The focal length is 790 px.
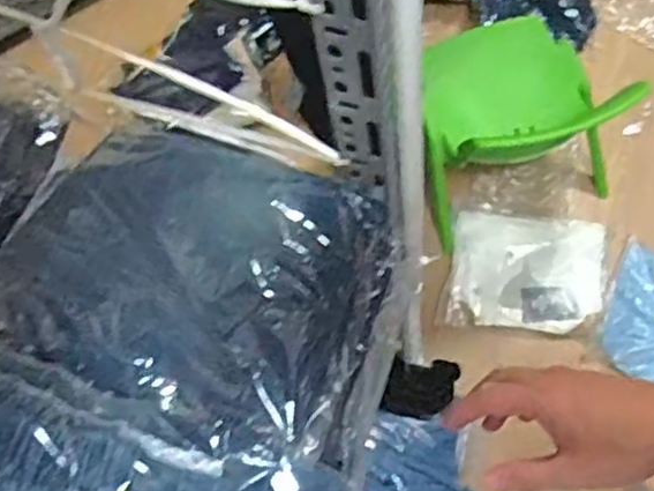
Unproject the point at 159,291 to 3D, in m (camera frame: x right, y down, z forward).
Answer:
(-0.120, 0.033, 0.584)

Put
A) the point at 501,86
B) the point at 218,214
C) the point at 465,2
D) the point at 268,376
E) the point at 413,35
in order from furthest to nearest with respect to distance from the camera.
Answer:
the point at 465,2
the point at 501,86
the point at 218,214
the point at 268,376
the point at 413,35

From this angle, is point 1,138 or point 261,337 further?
point 1,138

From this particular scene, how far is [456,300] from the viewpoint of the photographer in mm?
1531

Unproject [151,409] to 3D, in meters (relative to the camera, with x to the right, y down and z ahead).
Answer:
(-0.114, 0.107, 0.528)

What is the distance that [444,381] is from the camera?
1.135 m

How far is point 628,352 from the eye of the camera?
146.3 cm

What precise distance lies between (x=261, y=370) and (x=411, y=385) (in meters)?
0.593

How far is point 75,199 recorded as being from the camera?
25.26 inches

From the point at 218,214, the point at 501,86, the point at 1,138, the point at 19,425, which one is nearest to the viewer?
the point at 19,425

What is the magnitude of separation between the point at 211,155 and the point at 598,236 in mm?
1117

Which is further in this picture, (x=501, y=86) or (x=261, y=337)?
(x=501, y=86)

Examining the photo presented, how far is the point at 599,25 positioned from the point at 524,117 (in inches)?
18.44

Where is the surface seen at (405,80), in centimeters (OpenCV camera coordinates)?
(4.5, -9.4, 44.6)

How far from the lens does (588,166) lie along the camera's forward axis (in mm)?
1652

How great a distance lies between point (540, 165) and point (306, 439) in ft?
4.078

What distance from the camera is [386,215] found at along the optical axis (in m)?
0.601

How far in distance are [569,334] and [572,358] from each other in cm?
5.3

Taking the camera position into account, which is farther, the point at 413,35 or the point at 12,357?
the point at 12,357

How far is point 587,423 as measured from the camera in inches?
18.95

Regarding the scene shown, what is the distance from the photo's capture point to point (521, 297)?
150.9cm

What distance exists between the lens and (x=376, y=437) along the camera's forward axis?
41.27 inches

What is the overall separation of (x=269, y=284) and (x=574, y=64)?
1.139 meters
